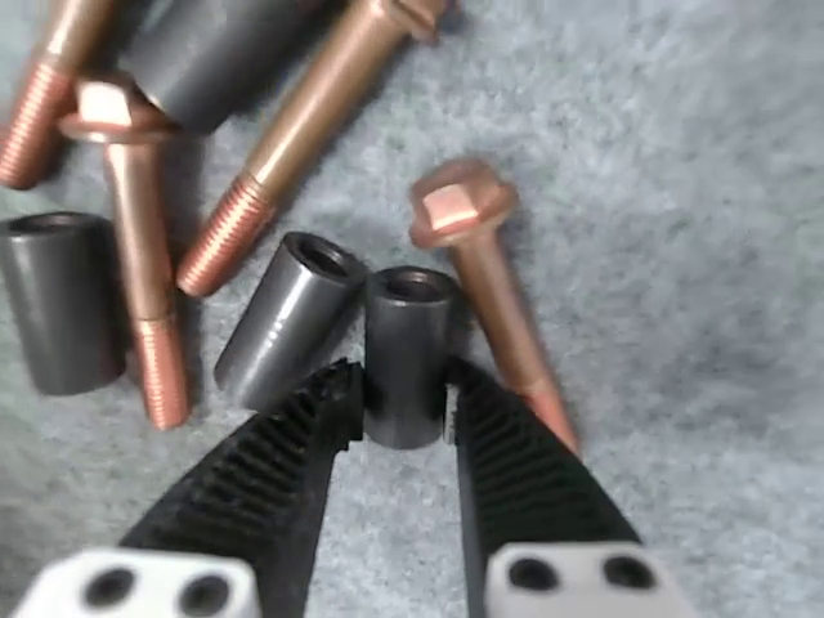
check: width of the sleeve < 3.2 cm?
yes

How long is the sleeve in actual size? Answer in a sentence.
It's about 3.7 cm long.

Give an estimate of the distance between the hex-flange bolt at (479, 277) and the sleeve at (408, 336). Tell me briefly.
Close to 1.7 cm.

